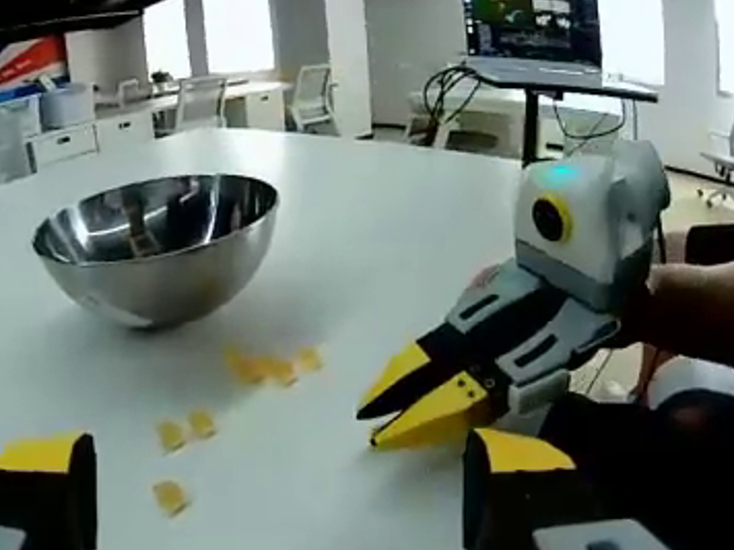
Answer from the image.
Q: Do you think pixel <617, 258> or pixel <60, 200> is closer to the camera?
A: pixel <617, 258>
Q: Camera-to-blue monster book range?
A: not in the image
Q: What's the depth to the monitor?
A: 80.1 cm
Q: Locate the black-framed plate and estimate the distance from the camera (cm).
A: not in the image
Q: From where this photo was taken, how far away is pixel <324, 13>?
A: 358.0 cm
